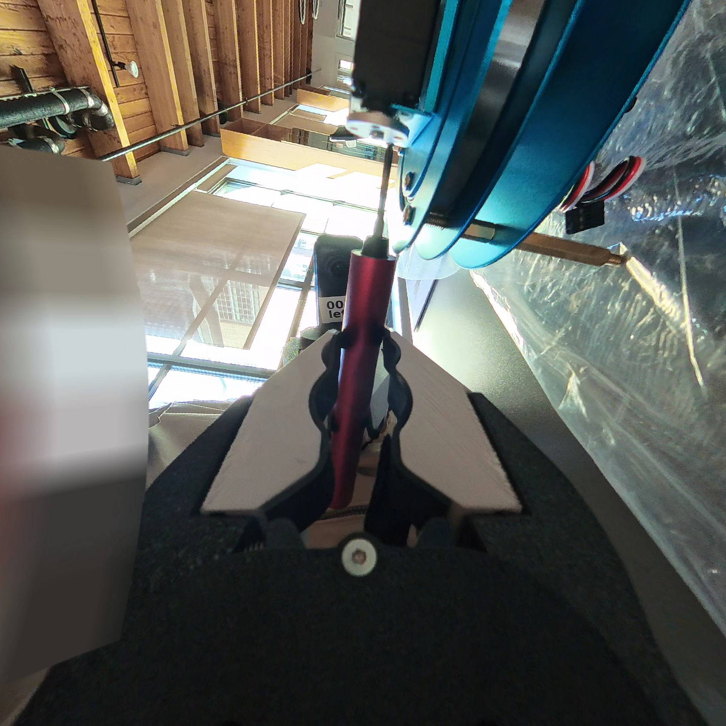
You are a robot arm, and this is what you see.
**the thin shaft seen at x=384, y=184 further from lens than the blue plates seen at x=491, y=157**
Yes

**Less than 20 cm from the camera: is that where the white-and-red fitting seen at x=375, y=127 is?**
Yes

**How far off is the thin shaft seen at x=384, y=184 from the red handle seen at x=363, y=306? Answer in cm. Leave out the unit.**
5.0

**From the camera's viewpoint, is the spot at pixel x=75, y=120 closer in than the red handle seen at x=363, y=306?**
No

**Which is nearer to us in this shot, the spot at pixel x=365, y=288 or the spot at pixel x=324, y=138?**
spot at pixel x=365, y=288

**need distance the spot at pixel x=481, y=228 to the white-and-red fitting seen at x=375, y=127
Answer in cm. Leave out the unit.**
4.4

